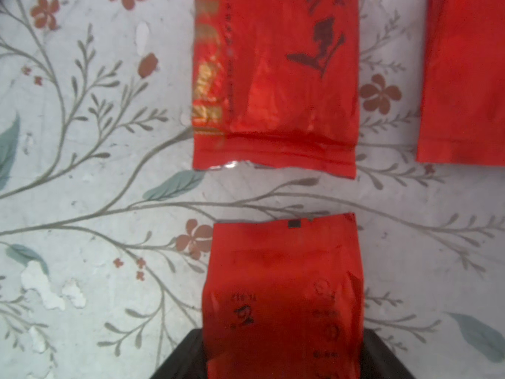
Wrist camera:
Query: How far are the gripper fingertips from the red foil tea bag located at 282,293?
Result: About 2.9 cm
